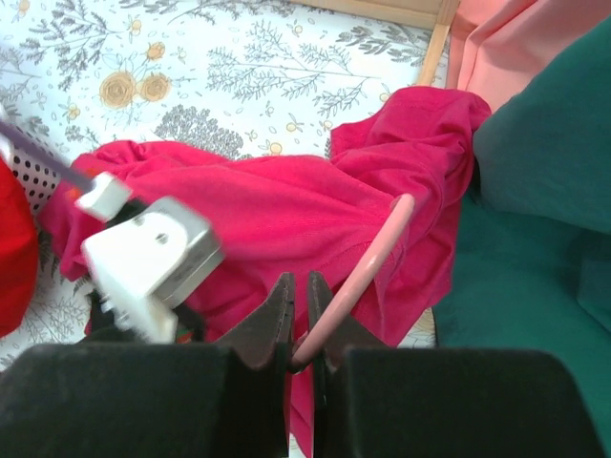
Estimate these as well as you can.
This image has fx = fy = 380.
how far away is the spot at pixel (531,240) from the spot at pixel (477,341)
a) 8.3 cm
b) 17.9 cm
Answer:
a) 8.3 cm
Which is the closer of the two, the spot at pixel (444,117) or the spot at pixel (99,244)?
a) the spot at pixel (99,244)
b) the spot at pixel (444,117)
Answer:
a) the spot at pixel (99,244)
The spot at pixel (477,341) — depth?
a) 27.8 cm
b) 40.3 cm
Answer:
a) 27.8 cm
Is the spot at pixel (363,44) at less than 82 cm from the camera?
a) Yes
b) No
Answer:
a) Yes
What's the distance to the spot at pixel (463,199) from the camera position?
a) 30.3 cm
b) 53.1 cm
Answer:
a) 30.3 cm
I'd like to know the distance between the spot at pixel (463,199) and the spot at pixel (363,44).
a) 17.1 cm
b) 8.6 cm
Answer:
a) 17.1 cm
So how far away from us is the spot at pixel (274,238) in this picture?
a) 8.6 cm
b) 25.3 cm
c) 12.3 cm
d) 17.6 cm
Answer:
b) 25.3 cm
